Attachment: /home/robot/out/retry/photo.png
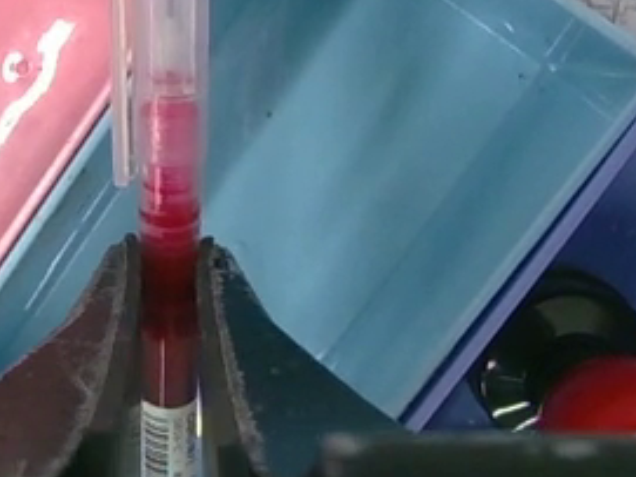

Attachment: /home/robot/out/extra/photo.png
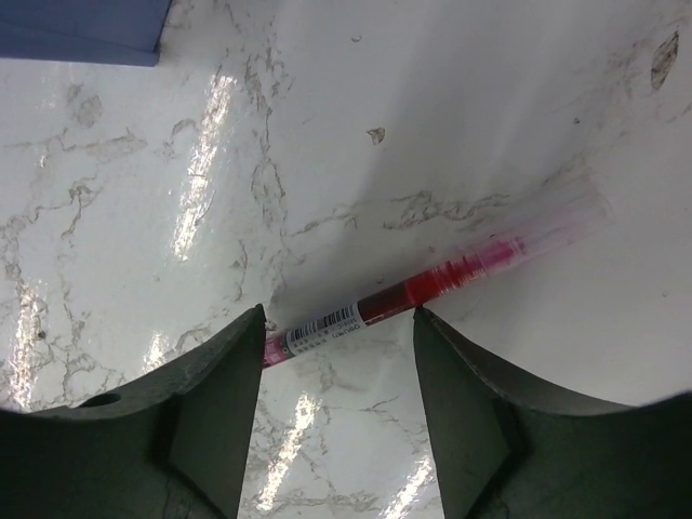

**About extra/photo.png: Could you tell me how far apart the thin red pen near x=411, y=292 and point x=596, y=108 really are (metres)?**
0.078

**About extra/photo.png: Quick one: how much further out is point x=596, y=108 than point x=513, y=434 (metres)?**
0.058

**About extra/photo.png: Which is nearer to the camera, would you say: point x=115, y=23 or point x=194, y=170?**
point x=115, y=23

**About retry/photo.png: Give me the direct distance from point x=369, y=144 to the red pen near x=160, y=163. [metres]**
0.091

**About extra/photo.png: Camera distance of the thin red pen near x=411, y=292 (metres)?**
0.145

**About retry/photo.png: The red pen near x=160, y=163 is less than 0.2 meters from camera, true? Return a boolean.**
true

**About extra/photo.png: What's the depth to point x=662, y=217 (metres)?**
0.130

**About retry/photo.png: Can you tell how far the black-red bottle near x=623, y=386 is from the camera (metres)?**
0.171

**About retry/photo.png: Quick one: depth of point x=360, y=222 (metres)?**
0.233

